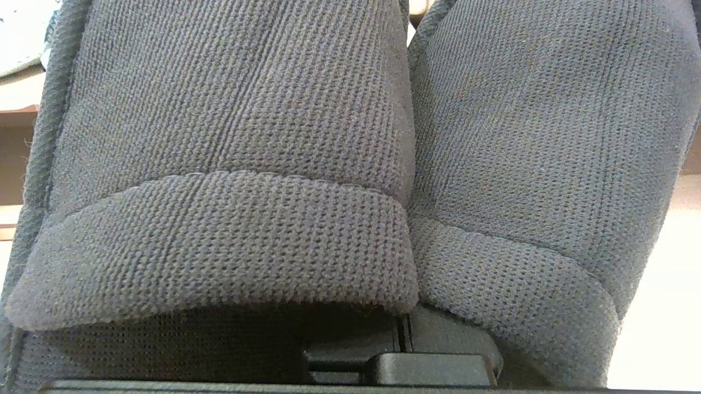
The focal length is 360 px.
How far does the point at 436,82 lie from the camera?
11.7 centimetres

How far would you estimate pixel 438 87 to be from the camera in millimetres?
116

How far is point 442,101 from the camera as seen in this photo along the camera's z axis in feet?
0.375
